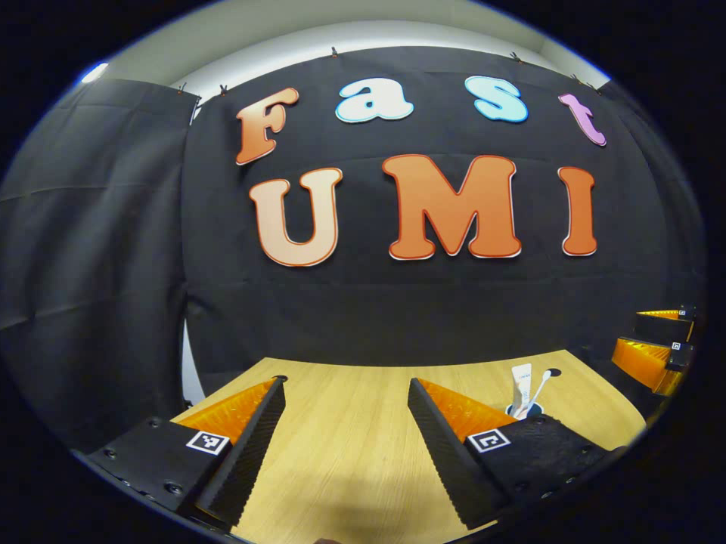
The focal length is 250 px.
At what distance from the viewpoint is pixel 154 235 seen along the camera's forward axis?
2.271ft

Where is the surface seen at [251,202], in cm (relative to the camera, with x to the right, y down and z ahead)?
(-38.1, -27.6, 74.3)

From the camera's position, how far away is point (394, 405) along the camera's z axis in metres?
0.499

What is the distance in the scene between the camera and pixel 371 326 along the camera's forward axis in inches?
27.69

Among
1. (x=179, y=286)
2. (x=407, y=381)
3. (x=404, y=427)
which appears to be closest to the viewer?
(x=404, y=427)

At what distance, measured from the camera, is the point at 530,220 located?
1.891 ft

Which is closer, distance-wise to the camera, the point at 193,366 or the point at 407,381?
the point at 407,381

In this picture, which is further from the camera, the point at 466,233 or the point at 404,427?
the point at 466,233

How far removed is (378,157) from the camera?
648 millimetres

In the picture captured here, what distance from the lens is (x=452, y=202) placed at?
24.28 inches

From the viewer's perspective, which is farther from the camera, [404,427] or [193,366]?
[193,366]

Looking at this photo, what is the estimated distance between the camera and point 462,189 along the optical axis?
0.607 metres

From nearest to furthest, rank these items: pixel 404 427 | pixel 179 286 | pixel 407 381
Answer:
pixel 404 427 < pixel 407 381 < pixel 179 286

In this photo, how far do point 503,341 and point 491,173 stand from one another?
0.574 metres

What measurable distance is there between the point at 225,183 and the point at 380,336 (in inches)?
32.56

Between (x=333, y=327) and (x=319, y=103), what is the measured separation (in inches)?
34.99

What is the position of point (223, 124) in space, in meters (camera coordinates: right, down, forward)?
(-0.593, -0.751, 0.740)

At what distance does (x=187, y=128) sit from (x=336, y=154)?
887mm

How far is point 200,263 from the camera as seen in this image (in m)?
0.793

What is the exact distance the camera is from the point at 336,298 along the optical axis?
71.1 cm

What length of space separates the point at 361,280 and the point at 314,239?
0.198 meters

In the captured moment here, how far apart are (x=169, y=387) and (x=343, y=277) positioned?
3.083 feet

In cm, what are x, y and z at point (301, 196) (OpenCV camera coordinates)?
(-18.8, -26.8, 70.3)
